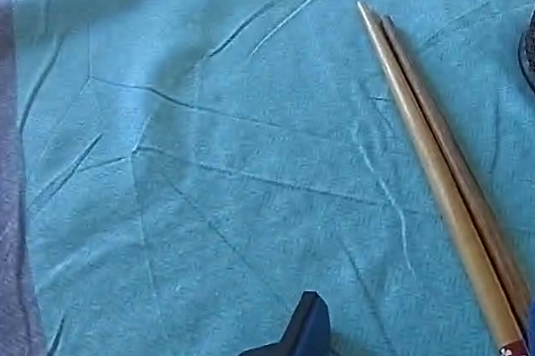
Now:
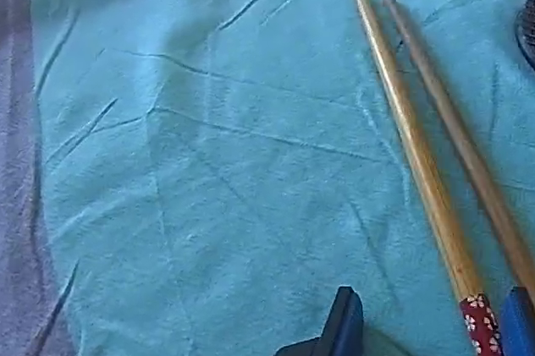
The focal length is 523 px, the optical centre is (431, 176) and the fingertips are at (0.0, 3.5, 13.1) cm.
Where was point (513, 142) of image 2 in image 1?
[517, 179]
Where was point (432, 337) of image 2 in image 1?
out of view
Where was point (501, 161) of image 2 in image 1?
[504, 201]
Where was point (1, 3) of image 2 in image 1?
out of view
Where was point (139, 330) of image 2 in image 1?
out of view
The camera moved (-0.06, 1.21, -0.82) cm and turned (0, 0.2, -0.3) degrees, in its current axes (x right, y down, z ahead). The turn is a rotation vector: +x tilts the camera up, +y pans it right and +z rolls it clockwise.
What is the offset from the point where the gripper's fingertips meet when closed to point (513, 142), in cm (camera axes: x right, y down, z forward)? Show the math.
In image 1: (517, 179)
Lens distortion: small
With the camera's turn undone = (517, 179) rotated by (0, -0.2, 0.3) degrees = (515, 179)
Shift in y = 179 - 142 = 37 px
Pixels from centre = 179 - 176 = 3 px
Depth = (focal length × move down - pixels from centre × move ahead) / shift = (523 × 1.21 - 3 × (-0.82)) / 37 = (632.83 - (-2.46)) / 37 = 635.29 / 37 = 17.2 cm
Right of the camera = (x - centre x) × depth / focal length = (513 - 431) × 17.2 / 523 = 2.7 cm
Down from the camera = (y - centre y) × depth / focal length = (142 - 176) × 17.2 / 523 = -1.1 cm
Offset = (right, down, depth) - fingertips = (2.7, -1.1, 17.2) - (0.0, 3.5, 13.1) = (2.7, -4.6, 4.1) cm
Between the fingers? no
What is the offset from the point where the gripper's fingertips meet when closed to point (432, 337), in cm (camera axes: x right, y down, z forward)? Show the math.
In image 1: out of view, so can't triangulate
Depth by eye ≈ 12.5 cm
Right of the camera ≈ 0.0 cm
Down from the camera ≈ 4.0 cm
Offset = (right, down, depth) - fingertips = (0.0, 4.0, 12.5) - (0.0, 3.5, 13.1) = (0.0, 0.5, -0.6) cm
Between the fingers? yes
